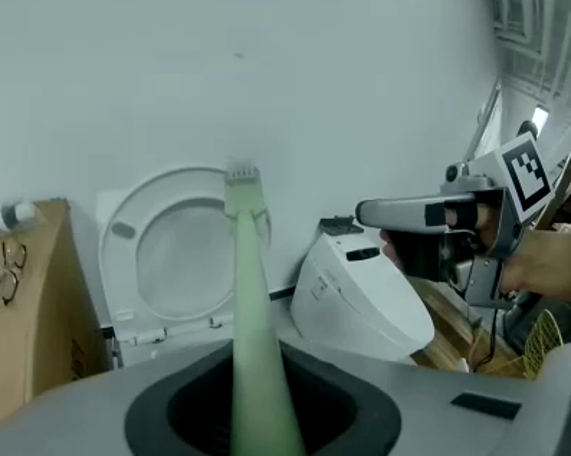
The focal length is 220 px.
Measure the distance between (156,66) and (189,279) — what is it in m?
0.47

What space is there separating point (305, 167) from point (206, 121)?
381 mm

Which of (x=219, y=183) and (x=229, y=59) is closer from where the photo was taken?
(x=219, y=183)

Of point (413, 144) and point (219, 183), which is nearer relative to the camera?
point (219, 183)

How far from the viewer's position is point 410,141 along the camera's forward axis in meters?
1.07

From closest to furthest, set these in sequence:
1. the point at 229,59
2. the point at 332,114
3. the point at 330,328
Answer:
1. the point at 229,59
2. the point at 332,114
3. the point at 330,328

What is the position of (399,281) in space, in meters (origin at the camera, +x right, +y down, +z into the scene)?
(0.539, 0.245, 0.976)

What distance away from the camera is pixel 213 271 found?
1.499 feet

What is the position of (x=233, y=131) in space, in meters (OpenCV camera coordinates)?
(-0.131, -0.257, 0.537)

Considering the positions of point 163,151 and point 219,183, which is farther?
point 163,151

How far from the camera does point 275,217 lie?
810mm

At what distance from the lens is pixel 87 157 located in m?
0.35

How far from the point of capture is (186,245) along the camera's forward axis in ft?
1.27

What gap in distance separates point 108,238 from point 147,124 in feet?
0.93

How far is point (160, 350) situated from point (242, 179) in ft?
1.51

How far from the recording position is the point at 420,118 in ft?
3.34

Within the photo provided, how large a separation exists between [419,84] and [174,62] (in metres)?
1.05

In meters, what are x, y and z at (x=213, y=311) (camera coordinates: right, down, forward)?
(-0.177, 0.212, 0.503)

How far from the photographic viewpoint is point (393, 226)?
194 mm

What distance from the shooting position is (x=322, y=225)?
100.4cm

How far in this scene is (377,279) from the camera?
90.7cm

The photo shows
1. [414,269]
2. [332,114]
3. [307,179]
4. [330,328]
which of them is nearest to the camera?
[414,269]

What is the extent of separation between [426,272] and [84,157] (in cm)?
63.6
